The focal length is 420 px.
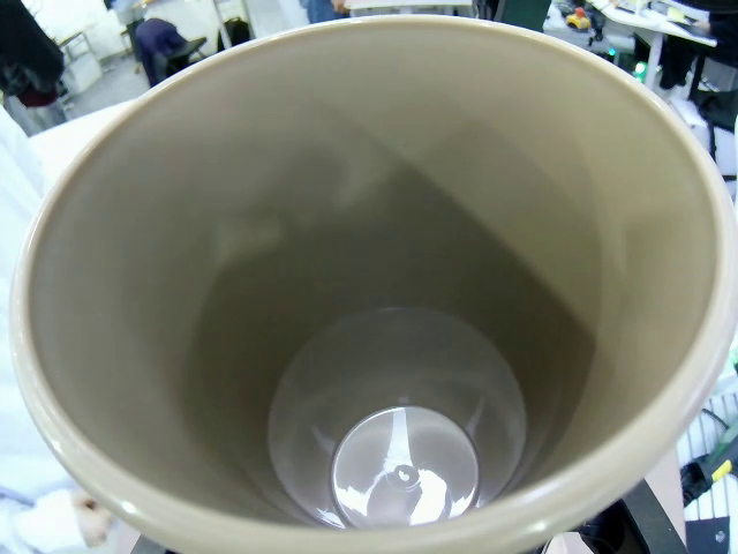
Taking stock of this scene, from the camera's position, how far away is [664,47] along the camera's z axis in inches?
60.45

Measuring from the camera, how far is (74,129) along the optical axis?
41.58 inches

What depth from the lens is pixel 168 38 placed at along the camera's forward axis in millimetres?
2819

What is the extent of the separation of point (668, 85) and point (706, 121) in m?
0.566

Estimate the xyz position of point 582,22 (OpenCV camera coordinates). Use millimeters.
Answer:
(939, -1136, 1404)

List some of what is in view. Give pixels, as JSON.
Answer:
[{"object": "brown cup", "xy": [392, 290]}]

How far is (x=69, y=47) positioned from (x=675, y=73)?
242.34 inches

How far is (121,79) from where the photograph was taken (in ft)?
12.822

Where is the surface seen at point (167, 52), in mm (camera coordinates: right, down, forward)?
(-1639, -1892, 2802)

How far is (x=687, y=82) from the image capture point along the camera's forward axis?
5.452 ft

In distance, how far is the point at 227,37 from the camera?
3.077m

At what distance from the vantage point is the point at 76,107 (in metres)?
3.648

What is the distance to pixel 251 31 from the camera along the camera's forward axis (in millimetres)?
3102
